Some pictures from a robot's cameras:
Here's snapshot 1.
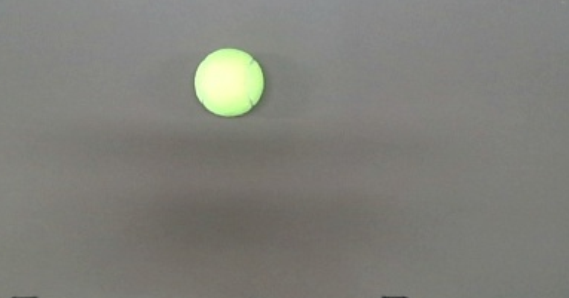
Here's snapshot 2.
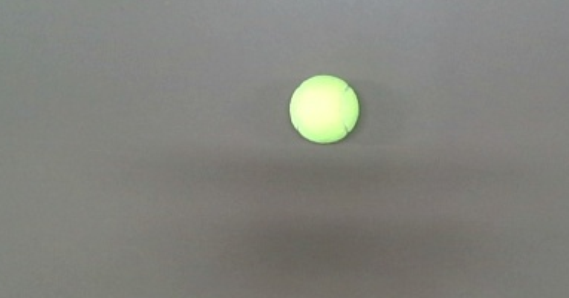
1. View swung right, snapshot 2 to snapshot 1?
yes
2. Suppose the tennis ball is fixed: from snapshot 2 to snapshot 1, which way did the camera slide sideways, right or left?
right
